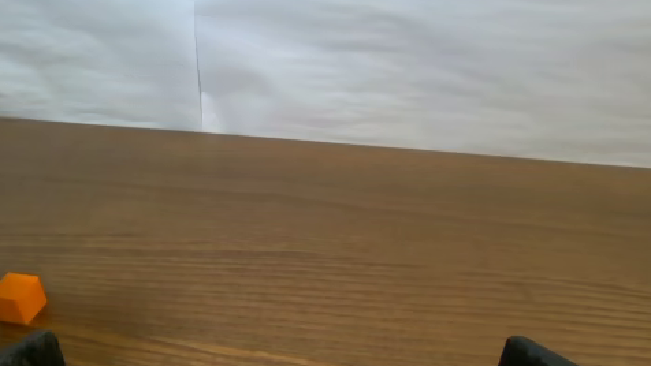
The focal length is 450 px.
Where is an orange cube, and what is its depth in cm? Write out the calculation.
Position in the image: (15, 297)
Edges: (0, 280), (34, 316)
Apparent size = √((34 - 0)² + (316 - 280)²) = 50 px
Real size ≈ 3.8 cm
Distance from the camera = focal length · real size / apparent size = 450 · 3.8 / 50 = 34.2 cm
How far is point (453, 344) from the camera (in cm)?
32.9
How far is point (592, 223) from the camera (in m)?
0.47
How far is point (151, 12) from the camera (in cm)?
58.2
